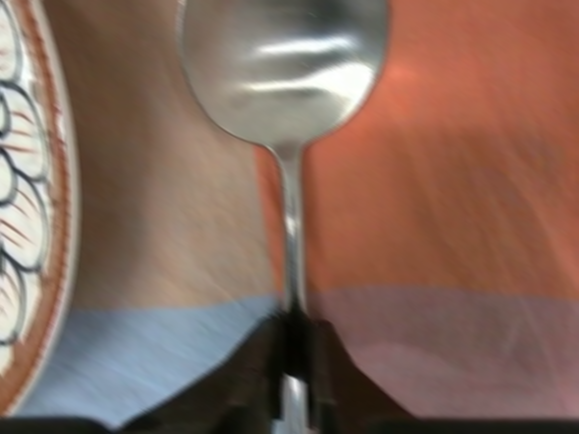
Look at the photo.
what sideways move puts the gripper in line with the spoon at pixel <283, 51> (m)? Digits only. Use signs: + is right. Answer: -0.002
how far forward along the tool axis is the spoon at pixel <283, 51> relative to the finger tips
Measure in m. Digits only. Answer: 0.035
